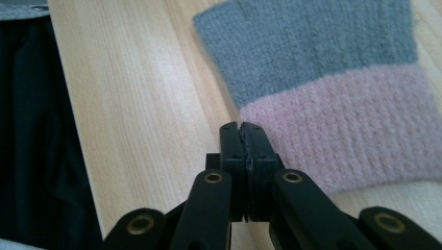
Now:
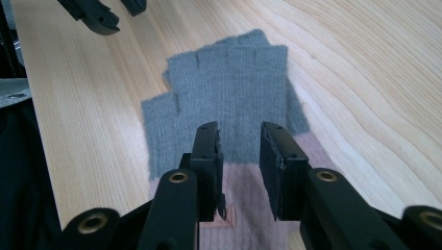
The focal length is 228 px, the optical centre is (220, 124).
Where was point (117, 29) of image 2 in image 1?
moved
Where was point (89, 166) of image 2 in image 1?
[112, 83]
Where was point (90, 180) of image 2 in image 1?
[113, 100]
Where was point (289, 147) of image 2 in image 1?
on the gripper
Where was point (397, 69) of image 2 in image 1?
out of view
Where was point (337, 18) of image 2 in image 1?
out of view
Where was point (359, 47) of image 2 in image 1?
out of view
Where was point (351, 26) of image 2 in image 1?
out of view
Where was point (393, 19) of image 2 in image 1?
out of view
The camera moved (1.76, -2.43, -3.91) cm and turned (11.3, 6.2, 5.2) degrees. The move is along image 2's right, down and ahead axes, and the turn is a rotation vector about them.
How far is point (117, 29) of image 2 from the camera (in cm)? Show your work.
In image 1: it moved, so can't triangulate
Depth by eye ≈ 14.7 cm
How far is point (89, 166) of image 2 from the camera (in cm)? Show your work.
In image 1: (112, 83)
Lens distortion: small
Without the rotation = (112, 83) rotated by (-11.3, -6.2, -5.2) degrees = (80, 139)
Shift in y = 139 − 166 = -27 px
Pixels from centre = 139 − 124 = 15 px
Depth = (focal length × move down − pixels from centre × move ahead) ÷ shift = (228 × (-2.43) − 15 × (-3.91)) ÷ (-27) = (-554.04 − (-58.65)) ÷ (-27) = -495.39 ÷ (-27) = 18.3 cm
